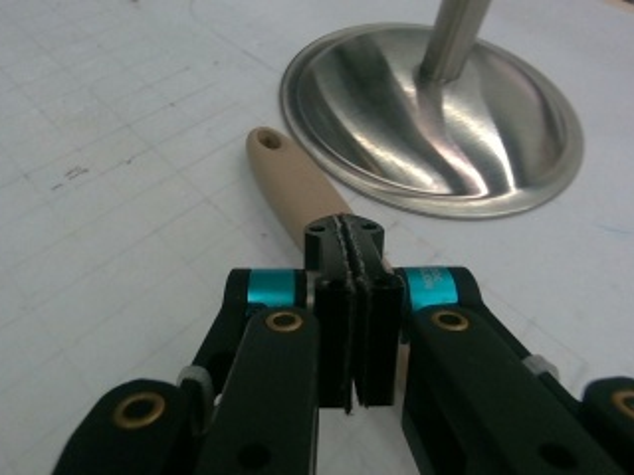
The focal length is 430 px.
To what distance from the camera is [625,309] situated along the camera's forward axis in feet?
0.510

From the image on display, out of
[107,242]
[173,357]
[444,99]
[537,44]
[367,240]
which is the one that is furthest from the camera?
[537,44]

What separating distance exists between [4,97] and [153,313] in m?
0.141

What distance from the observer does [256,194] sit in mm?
171

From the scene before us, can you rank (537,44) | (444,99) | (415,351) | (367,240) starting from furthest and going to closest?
(537,44) → (444,99) → (367,240) → (415,351)

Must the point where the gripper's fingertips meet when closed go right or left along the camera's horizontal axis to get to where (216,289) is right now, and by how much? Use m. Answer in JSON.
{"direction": "left", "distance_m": 0.037}

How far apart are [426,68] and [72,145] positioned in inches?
6.48

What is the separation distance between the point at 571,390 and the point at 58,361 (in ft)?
0.517

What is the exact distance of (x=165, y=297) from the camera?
14.1cm

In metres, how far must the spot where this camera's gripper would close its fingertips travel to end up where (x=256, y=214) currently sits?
0.061

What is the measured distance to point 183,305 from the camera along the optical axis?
0.460 feet

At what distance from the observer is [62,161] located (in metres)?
0.172

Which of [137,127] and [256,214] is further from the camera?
[137,127]

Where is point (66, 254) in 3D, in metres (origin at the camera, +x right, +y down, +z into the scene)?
(-0.089, 0.006, 0.147)

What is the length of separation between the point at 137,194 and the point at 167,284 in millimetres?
44

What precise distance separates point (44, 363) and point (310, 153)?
0.411ft

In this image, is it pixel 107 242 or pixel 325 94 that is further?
pixel 325 94

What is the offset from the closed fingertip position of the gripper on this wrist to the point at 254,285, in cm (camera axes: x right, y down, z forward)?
(-1.5, 0.1, -3.1)

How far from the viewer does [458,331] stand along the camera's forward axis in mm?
66

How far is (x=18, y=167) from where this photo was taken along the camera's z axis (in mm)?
168

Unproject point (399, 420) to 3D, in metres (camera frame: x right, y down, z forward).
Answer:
(0.024, 0.053, 0.125)

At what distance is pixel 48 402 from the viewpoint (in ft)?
0.389

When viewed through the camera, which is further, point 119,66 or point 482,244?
point 119,66

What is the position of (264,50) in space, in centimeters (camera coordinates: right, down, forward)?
(-2.9, -10.2, 23.3)

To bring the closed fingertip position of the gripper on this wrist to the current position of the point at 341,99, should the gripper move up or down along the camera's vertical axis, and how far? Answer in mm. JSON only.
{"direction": "up", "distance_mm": 73}

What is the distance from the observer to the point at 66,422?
0.116 metres
